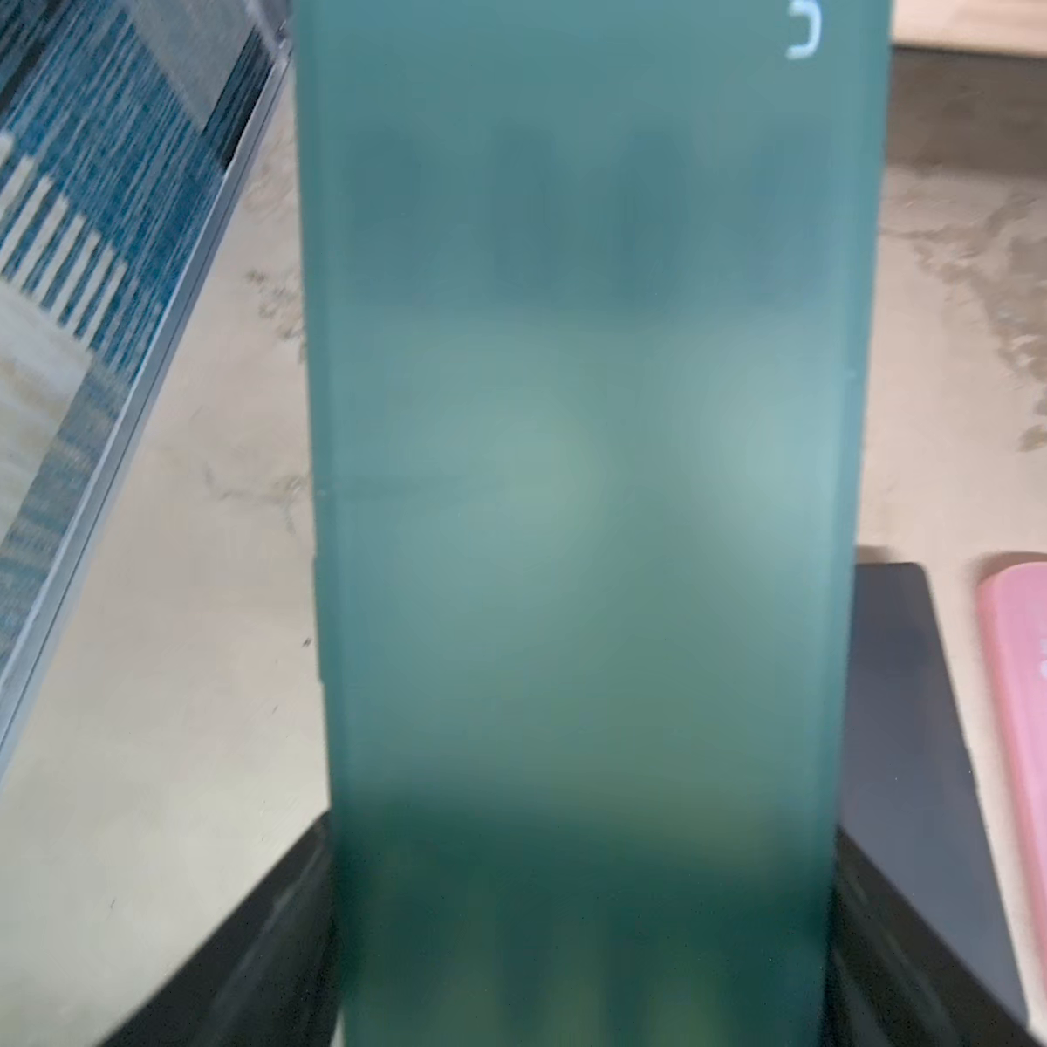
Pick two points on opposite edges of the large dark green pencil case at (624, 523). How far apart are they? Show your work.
Physical size ~ 6.7 cm
Endpoints: (316, 523), (855, 523)
Size in pixels = 855 - 316 = 539 px
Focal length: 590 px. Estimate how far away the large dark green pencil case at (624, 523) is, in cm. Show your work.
Distance from the camera = focal length * physical size / size in pixels = 590 * 6.7 / 539 = 7.3 cm
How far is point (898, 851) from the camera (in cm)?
26.7
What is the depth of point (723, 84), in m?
0.066
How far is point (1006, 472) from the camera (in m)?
0.355
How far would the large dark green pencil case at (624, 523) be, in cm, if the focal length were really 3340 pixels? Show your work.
Distance from the camera = focal length * physical size / size in pixels = 3340 * 6.7 / 539 = 41.5 cm
